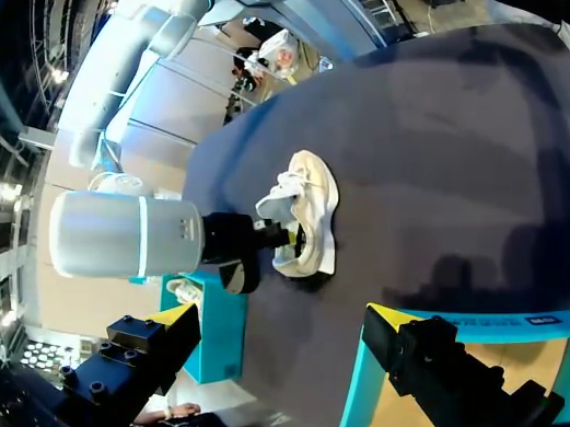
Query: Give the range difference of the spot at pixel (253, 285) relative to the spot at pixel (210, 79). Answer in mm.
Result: Roughly -2017 mm.
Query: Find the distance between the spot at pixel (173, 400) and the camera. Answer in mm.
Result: Roughly 2531 mm from the viewpoint.
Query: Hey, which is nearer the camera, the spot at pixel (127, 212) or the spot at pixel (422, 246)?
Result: The spot at pixel (127, 212) sits closer.
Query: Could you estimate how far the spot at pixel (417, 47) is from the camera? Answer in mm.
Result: Close to 400 mm.
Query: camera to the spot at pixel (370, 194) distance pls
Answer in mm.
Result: Looks like 438 mm.
